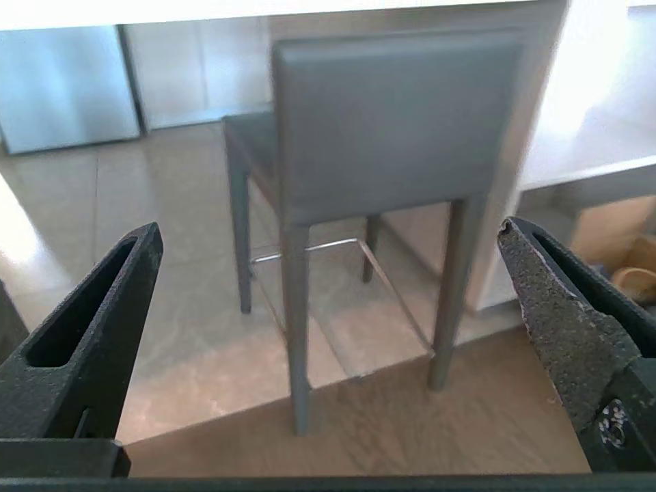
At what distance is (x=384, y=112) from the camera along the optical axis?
599mm

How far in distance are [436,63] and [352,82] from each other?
0.397ft

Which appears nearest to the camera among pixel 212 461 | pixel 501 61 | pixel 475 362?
pixel 501 61

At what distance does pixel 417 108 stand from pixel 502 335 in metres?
0.815

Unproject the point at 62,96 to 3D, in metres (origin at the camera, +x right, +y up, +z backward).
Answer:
(-1.205, 0.678, -1.923)

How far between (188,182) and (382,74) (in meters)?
1.434

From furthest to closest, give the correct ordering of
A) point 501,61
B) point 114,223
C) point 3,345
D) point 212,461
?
point 114,223 → point 212,461 → point 501,61 → point 3,345

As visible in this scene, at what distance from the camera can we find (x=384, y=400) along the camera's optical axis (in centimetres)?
102.6

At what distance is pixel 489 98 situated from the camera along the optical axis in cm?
65.3

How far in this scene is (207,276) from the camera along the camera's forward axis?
1.356 metres

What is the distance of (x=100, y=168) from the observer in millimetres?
1905

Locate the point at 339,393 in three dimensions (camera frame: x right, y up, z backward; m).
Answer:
(0.027, -0.348, -1.036)

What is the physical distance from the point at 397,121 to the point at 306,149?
13.5 centimetres

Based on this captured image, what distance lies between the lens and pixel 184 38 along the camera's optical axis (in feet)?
6.848

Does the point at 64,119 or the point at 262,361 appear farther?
the point at 64,119

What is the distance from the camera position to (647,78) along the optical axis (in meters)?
1.177

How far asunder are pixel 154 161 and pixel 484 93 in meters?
1.689

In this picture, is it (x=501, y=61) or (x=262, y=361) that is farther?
(x=262, y=361)

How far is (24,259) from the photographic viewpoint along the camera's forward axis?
1367 millimetres

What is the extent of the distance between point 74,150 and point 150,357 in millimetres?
1425

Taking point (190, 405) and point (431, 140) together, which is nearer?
point (431, 140)

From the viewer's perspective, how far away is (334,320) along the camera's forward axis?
1227 mm

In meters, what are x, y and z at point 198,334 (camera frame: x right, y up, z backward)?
(-0.346, -0.237, -1.158)
